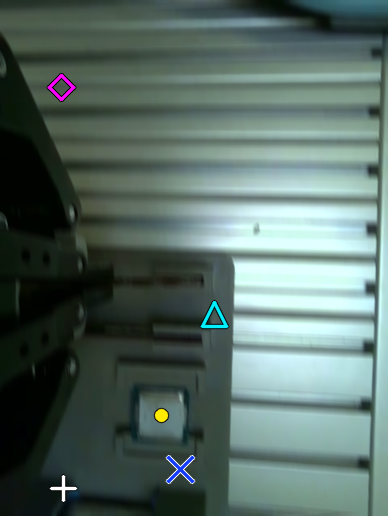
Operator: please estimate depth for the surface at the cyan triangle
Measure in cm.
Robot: About 21.2 cm.
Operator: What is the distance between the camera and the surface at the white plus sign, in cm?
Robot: Roughly 21.4 cm.
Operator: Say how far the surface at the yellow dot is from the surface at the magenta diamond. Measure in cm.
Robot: About 24.0 cm apart.
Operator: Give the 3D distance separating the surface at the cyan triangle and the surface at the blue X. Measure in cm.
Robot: That's roughly 10.8 cm.
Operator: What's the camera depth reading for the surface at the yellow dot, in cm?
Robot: Roughly 20.4 cm.
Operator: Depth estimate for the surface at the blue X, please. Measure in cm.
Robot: About 21.4 cm from the camera.
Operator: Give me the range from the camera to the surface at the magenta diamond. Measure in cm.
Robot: Maybe 23.0 cm.
